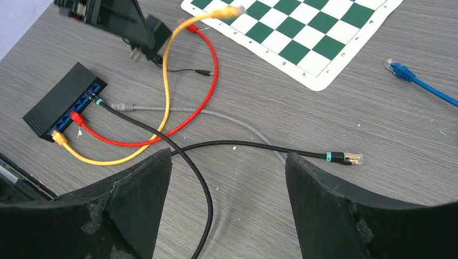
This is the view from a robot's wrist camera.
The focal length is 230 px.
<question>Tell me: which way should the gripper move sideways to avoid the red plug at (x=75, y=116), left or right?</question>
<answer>Right.</answer>
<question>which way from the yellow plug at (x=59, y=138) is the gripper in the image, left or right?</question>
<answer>Right.</answer>
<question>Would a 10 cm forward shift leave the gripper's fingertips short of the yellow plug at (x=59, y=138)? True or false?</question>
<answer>True.</answer>
